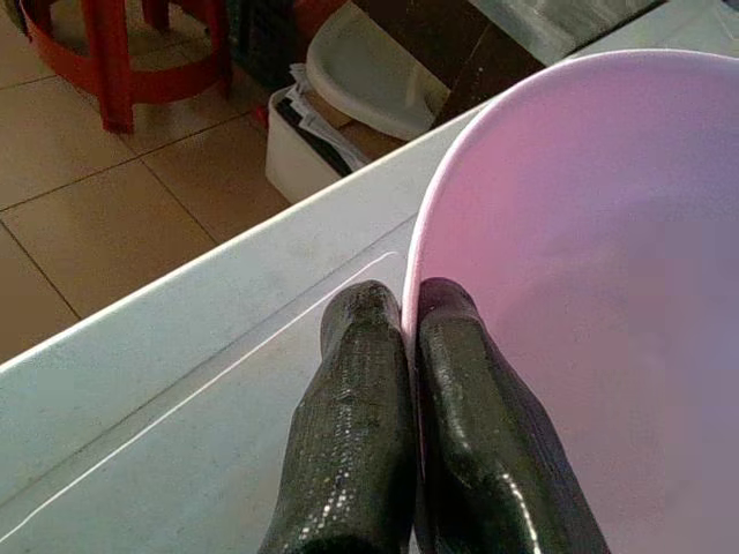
The spot at pixel x=166, y=321 is how far from the camera? Round it.
12 centimetres.
How far does the camera sit from the spot at pixel x=717, y=196? Round it.
13 centimetres.
Tell me if the spot at pixel x=230, y=392 is nearer to the camera than 20 centimetres. Reply YES or NO.
YES.
Depth reading at the spot at pixel x=146, y=187? Round it.
97 centimetres.
Measure the spot at pixel x=166, y=321 to the spot at pixel x=693, y=515, straight line. Round it.
15 centimetres.
What's the camera's distance to the spot at pixel x=54, y=254? Round it.
85 centimetres.
What distance separates the spot at pixel x=146, y=187 from the spot at pixel x=54, y=254? Round it.
22 centimetres.
How far off is the spot at pixel x=693, y=515 from whoever took this picture? Round it.
13 centimetres.
